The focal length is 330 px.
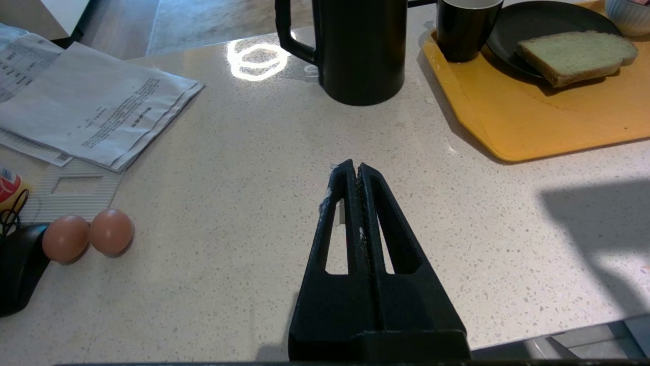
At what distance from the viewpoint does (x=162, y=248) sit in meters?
0.426

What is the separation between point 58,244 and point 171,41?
222.5cm

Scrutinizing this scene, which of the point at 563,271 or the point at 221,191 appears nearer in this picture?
the point at 563,271

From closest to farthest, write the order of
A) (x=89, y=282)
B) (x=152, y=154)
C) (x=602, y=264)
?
1. (x=602, y=264)
2. (x=89, y=282)
3. (x=152, y=154)

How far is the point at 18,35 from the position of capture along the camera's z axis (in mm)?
662

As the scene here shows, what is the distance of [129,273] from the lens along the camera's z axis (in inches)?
16.29

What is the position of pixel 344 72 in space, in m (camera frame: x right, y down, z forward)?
(0.027, -0.167, 0.483)

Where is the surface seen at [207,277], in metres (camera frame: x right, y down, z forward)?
(-0.142, 0.109, 0.396)

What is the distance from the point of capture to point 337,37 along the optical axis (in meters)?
0.442

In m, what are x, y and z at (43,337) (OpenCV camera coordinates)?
(-0.328, 0.176, 0.383)

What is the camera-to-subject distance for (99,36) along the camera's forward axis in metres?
2.372

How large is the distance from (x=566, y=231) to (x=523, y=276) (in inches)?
3.15

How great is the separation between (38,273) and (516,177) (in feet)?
2.060

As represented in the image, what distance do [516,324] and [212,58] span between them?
25.68 inches

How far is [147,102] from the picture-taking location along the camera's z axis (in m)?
0.584

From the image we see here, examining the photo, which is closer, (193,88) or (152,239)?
(152,239)

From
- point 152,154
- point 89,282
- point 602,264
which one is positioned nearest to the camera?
point 602,264

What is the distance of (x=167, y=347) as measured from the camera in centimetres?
35.8

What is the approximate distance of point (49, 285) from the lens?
420 millimetres

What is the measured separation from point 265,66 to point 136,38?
2.240m

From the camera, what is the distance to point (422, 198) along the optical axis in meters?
0.415

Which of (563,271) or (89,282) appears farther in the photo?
(89,282)

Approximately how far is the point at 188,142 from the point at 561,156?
0.533 m
